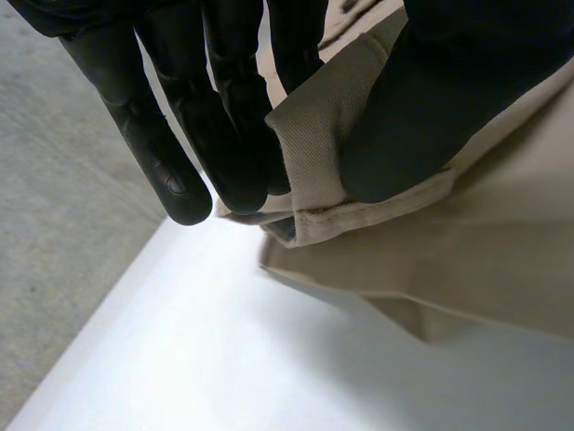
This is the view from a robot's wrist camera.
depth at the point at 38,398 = 21 in.
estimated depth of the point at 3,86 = 22 in.
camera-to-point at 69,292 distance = 24 in.
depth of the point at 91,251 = 24 in.
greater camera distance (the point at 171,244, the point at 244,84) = The point at 171,244.
